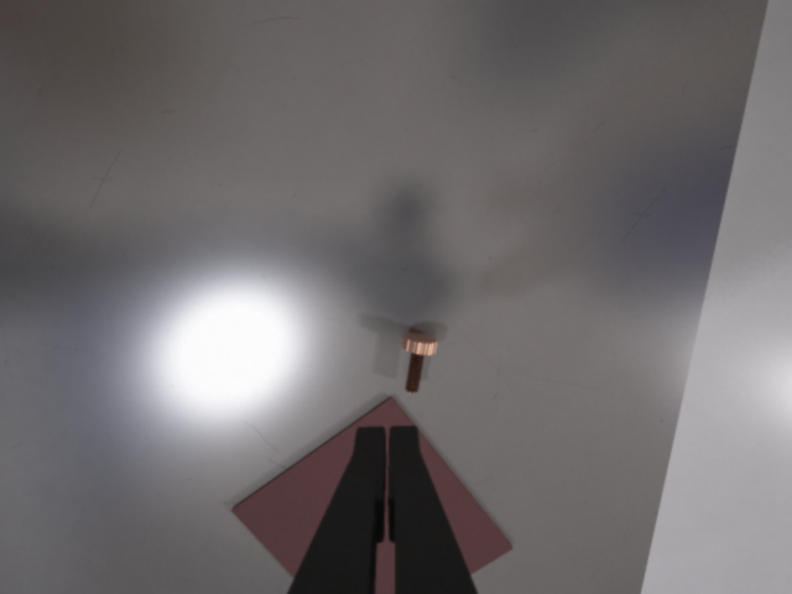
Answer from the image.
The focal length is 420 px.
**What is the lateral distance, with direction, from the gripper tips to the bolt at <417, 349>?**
Right: 1.1 cm

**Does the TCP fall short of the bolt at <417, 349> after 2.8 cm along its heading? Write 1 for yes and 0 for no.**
1

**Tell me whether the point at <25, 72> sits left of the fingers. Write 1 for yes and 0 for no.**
1

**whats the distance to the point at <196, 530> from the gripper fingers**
15.4 cm

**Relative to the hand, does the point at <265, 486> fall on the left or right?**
Left

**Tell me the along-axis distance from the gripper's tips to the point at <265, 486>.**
7.3 cm

